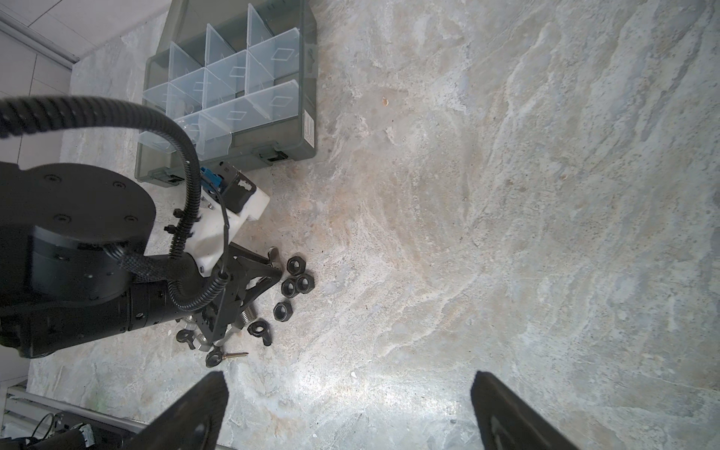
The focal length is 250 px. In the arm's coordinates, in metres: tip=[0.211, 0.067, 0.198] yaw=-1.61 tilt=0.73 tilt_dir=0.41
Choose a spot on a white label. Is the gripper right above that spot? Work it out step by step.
White label: at (308, 124)
Going straight down, the gripper lands at: (411, 323)
Offset right in the picture ≈ -0.107 m
Offset up in the picture ≈ 0.222 m
Picture right, in the arm's axes = (cos(yaw), sin(yaw)) = (cos(-1.61), sin(-1.61)) = (-0.039, -0.999)
Picture up, in the arm's axes = (-sin(yaw), cos(yaw)) = (0.999, -0.039)
Move = offset right × picture right + offset up × picture up = -0.107 × (-0.039, -0.999) + 0.222 × (0.999, -0.039) = (0.226, 0.098) m
Target = tip + move = (0.211, 0.067) + (0.226, 0.098) = (0.437, 0.165) m
Length of the move = √(0.226² + 0.098²) = 0.246 m
Lined up (within 0.02 m)? 0.246 ≥ 0.02, so no
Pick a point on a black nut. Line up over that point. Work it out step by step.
Black nut: at (296, 263)
Going straight down, the gripper lands at: (411, 323)
Offset right in the picture ≈ -0.142 m
Offset up in the picture ≈ 0.066 m
Picture right, in the arm's axes = (cos(yaw), sin(yaw)) = (cos(-1.61), sin(-1.61)) = (-0.039, -0.999)
Picture up, in the arm's axes = (-sin(yaw), cos(yaw)) = (0.999, -0.039)
Move = offset right × picture right + offset up × picture up = -0.142 × (-0.039, -0.999) + 0.066 × (0.999, -0.039) = (0.071, 0.139) m
Target = tip + move = (0.211, 0.067) + (0.071, 0.139) = (0.282, 0.206) m
Length of the move = √(0.071² + 0.139²) = 0.156 m
Lined up before the move (within 0.02 m)? 0.156 ≥ 0.02, so no
